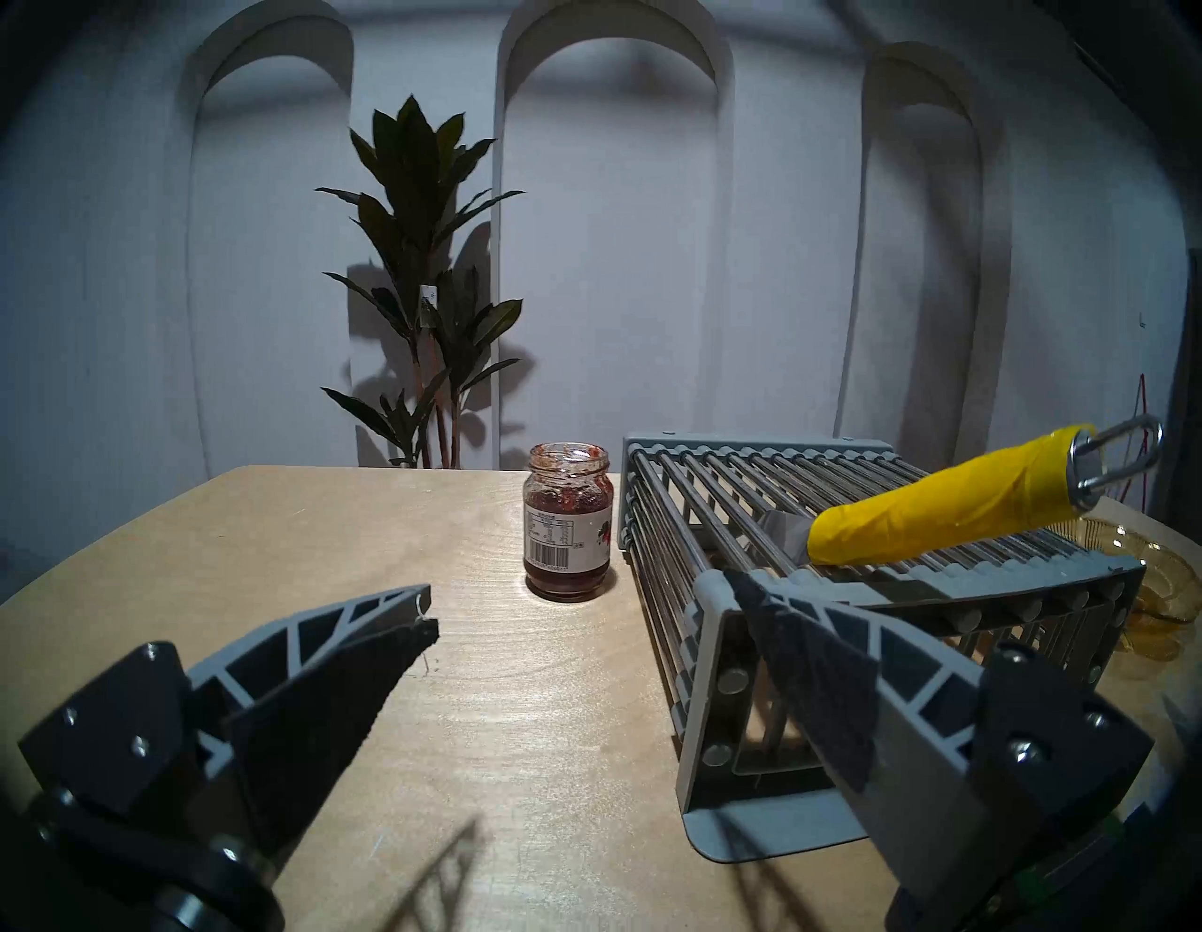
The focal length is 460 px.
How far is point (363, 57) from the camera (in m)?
1.26
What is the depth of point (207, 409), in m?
1.71
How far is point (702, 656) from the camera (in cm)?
14.0
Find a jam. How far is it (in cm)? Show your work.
Pixel: (569, 490)
Endpoints: (566, 599), (569, 442)
Apparent size = sqrt((569 - 566)^2 + (599 - 442)^2) = 157 px
Real size ≈ 10.0 cm
Depth = focal length * real size / apparent size = 460 * 10.0 / 157 = 29.3 cm
